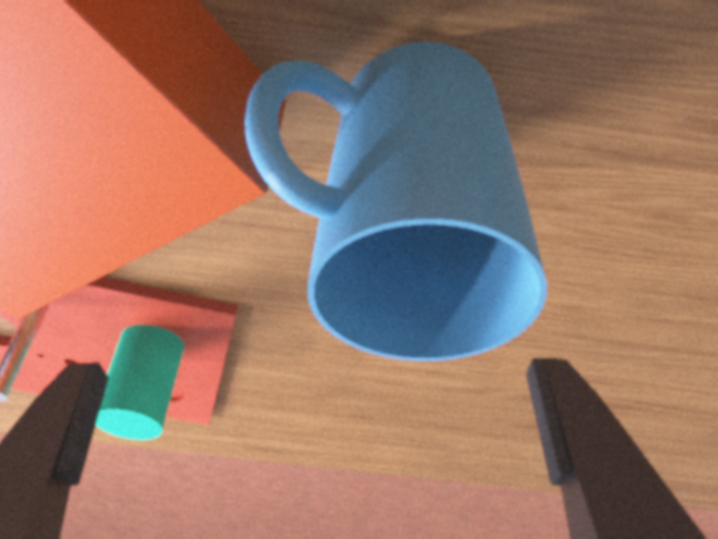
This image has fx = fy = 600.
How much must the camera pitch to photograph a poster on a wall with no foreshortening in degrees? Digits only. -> 39
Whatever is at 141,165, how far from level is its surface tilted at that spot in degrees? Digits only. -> 0
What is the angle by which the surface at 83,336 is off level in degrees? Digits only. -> 0
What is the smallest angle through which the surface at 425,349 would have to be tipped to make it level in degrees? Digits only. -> 87
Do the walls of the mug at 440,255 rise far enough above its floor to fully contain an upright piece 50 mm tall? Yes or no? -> yes
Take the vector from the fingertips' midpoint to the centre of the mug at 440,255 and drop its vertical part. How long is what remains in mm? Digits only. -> 56
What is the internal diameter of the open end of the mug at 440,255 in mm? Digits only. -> 69
